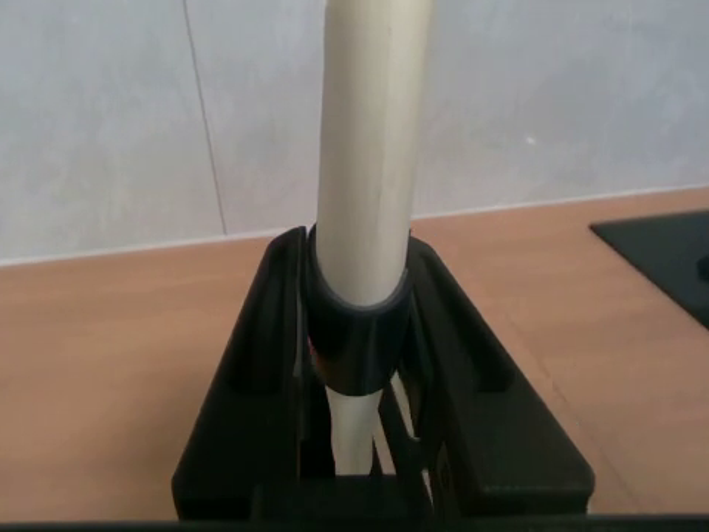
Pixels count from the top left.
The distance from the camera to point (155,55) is 51.4cm.
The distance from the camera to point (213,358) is 46.7cm.
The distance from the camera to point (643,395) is 46.4cm.
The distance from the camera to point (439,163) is 69.0cm.
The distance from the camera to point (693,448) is 42.1cm.
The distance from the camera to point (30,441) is 37.9cm.
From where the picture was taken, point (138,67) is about 51.7cm away.
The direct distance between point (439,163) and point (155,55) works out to 38.9cm.
